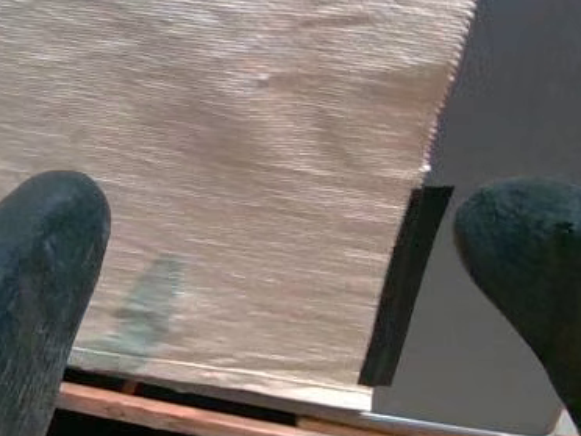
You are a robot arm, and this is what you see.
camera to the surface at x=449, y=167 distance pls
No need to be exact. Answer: 26 cm
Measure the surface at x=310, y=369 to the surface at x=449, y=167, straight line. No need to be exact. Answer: 13 cm
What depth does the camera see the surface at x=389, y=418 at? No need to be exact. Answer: 33 cm
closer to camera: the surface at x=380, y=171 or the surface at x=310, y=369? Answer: the surface at x=380, y=171
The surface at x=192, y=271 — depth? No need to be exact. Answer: 30 cm
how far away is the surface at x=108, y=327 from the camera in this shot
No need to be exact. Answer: 33 cm
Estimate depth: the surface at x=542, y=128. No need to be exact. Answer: 25 cm
